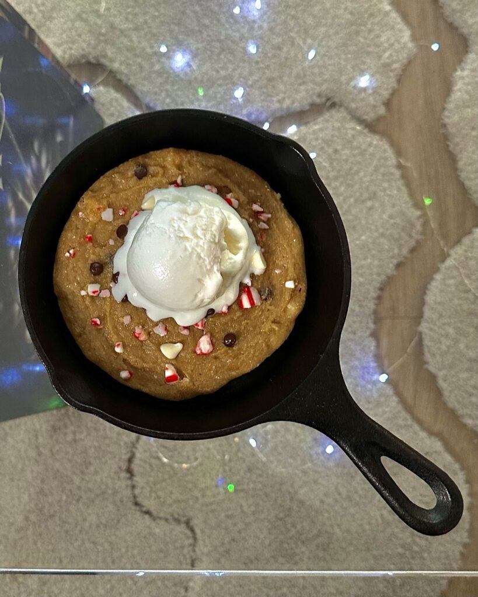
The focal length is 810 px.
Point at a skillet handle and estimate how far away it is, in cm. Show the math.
Position in the image: (377, 446)
Edge pixels: (318, 383), (452, 527)
Span in the image = √((452 - 318)² + (527 - 383)²) = 197 px
Real span ≈ 9.4 cm
Depth = focal length · real span / span in the image = 810 · 9.4 / 197 = 38.6 cm
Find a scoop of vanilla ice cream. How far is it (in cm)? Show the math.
Position in the image: (185, 255)
Edge pixels: (112, 291), (247, 224)
Span in the image = √((247 - 112)² + (291 - 224)²) = 151 px
Real span ≈ 7.3 cm
Depth = focal length · real span / span in the image = 810 · 7.3 / 151 = 39.2 cm
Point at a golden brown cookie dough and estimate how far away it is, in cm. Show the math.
Position in the image: (126, 319)
Edge pixels: (56, 257), (302, 301)
Span in the image = √((302 - 56)² + (301 - 257)²) = 250 px
Real span ≈ 12.9 cm
Depth = focal length · real span / span in the image = 810 · 12.9 / 250 = 41.8 cm
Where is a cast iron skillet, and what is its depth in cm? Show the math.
Position in the image: (275, 378)
Edge pixels: (63, 160), (454, 524)
Span in the image = √((454 - 63)² + (524 - 160)²) = 534 px
Real span ≈ 27.0 cm
Depth = focal length · real span / span in the image = 810 · 27.0 / 534 = 41.0 cm
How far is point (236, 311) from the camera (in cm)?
41.6
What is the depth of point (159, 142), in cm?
42.3
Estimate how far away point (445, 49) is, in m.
0.485
